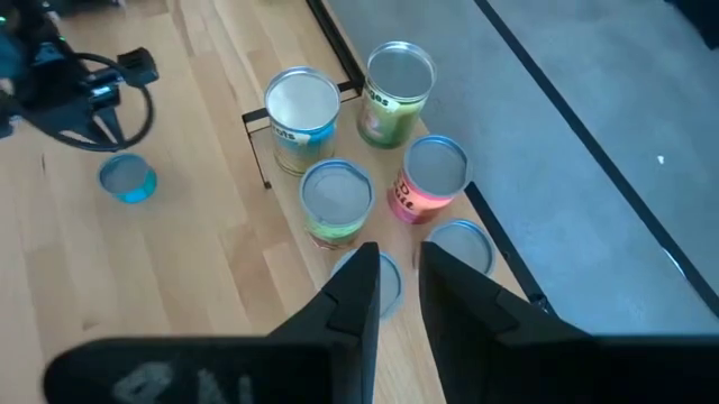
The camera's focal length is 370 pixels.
<question>Distance of the teal can located at [126, 175] from the lens? Reply in plain English.</question>
<answer>The depth of the teal can located at [126, 175] is 20.0 inches.</answer>
<question>Exceeds 1 inch in width: the teal can located at [126, 175]?</question>
<answer>Yep</answer>
<question>How far apart, point to point, are the small can located at [335, 184] and the teal can located at [126, 175]? Reply in plain English.</question>
<answer>distance from the small can located at [335, 184] to the teal can located at [126, 175] is roughly 14.1 inches</answer>
